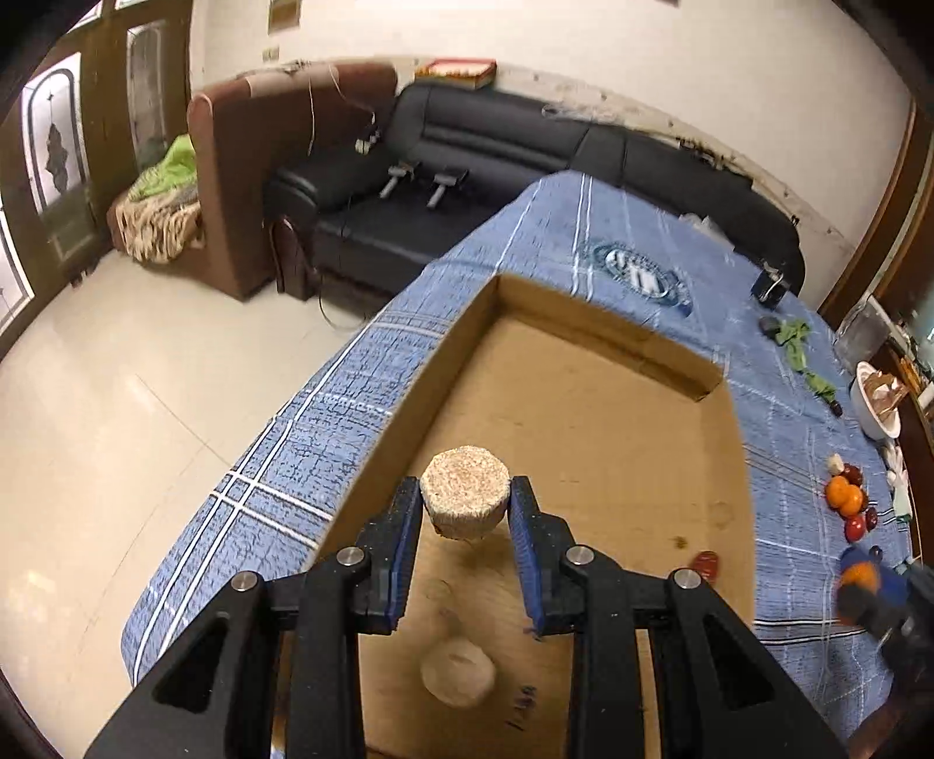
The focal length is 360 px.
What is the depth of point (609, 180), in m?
1.054
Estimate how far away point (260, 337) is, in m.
1.206
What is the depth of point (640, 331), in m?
0.246
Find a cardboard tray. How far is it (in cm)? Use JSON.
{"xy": [617, 422], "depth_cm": 22.8}
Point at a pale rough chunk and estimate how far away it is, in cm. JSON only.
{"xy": [465, 483], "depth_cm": 11.5}
